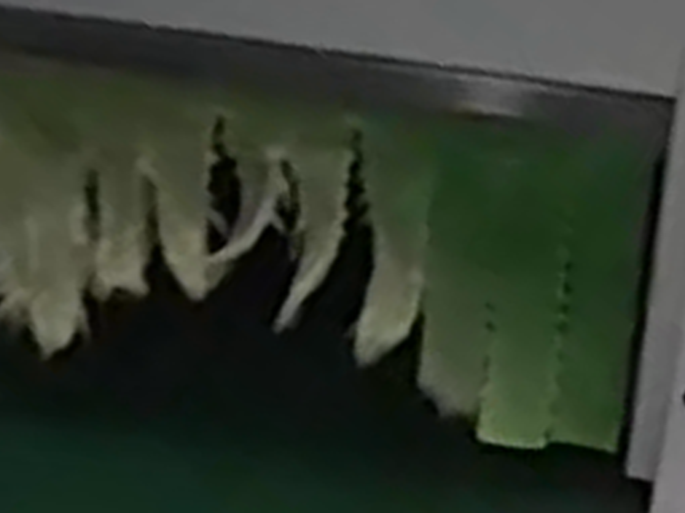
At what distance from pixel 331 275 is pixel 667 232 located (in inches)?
7.36

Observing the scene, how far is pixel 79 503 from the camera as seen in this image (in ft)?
3.498

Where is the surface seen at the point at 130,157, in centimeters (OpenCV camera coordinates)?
(-11.9, -5.6, 103.4)

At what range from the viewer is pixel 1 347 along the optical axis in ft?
3.577

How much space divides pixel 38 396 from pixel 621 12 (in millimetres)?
824

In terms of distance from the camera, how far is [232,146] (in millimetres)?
1011

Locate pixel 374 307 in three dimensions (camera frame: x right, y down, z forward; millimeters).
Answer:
(18, 29, 1041)

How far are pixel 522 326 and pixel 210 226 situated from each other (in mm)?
187

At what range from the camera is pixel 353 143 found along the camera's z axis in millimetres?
993

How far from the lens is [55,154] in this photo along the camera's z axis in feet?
3.435

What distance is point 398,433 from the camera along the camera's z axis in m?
1.077

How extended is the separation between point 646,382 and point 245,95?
0.271m

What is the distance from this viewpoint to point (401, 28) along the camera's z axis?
1.548 m

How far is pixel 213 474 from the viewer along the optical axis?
109.3 centimetres

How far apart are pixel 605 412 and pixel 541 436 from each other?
0.132 feet

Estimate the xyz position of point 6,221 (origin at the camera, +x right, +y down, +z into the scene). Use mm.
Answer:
(-195, -20, 1061)

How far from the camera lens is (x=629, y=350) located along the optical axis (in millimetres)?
1038

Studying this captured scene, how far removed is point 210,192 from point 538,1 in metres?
0.654
